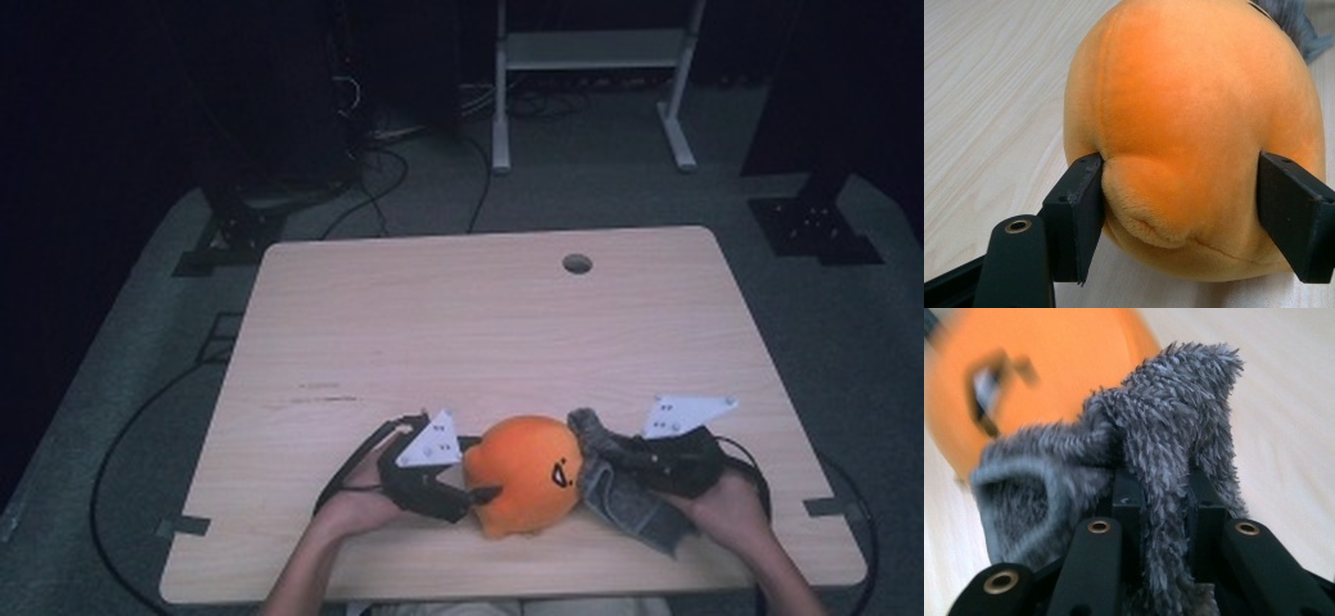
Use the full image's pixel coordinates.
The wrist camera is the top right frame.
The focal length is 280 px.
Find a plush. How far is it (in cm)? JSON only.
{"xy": [1193, 96], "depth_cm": 8.0}
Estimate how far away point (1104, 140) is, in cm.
8.5
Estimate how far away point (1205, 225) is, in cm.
8.5
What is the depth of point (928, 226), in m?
0.173
